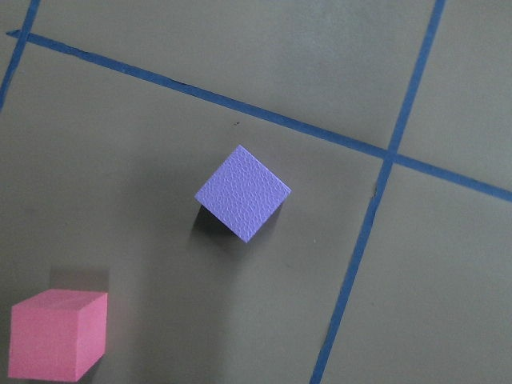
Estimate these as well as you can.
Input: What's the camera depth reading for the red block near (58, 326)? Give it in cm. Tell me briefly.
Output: 28 cm.
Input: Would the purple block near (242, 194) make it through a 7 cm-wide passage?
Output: yes
